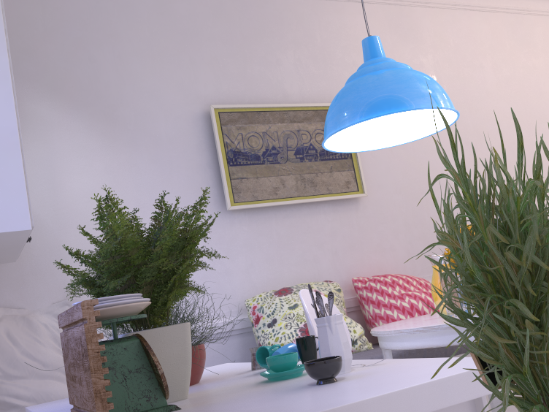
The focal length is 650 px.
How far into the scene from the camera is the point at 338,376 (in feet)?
4.53

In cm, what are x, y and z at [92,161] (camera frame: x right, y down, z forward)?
(-98, -24, 351)

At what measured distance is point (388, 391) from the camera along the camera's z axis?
104cm

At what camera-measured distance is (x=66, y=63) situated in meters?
3.57

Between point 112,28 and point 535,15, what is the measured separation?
3518 millimetres

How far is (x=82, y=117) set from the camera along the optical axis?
3.54m

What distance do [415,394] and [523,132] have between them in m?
4.38

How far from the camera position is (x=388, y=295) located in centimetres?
372

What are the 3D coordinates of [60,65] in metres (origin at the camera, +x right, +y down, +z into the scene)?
(-1.15, -0.76, 3.56)

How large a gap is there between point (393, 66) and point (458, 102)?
2.38 metres

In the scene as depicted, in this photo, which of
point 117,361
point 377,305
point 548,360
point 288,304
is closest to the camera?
point 548,360

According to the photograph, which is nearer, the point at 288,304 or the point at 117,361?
the point at 117,361

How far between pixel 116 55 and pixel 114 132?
458 millimetres

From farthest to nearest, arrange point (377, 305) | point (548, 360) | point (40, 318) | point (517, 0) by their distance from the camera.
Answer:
point (517, 0), point (377, 305), point (40, 318), point (548, 360)

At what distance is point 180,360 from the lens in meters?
1.49

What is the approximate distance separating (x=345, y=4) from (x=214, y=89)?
1.24 metres

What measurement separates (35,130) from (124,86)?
0.55 meters

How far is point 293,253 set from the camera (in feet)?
12.8

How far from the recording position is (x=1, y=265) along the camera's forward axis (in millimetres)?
3204

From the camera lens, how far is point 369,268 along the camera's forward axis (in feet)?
13.5

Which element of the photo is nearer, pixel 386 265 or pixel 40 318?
pixel 40 318

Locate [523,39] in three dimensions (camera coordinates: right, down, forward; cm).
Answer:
(201, -134, 522)

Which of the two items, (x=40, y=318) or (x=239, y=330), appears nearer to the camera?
(x=40, y=318)
